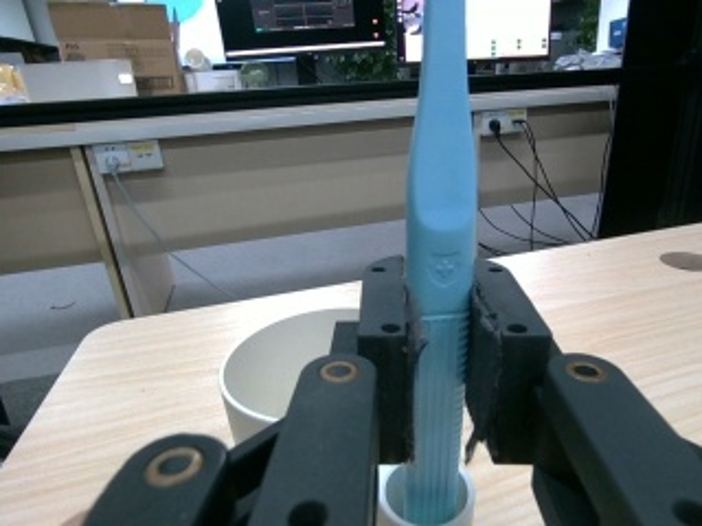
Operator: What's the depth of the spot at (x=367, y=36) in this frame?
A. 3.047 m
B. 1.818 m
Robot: B.
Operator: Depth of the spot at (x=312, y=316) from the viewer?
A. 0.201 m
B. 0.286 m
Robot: A.
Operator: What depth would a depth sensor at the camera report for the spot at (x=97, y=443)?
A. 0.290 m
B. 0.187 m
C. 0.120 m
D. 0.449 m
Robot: A.
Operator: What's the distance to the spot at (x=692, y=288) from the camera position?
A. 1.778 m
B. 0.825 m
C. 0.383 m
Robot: C.
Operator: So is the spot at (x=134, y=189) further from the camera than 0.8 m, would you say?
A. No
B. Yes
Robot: B.
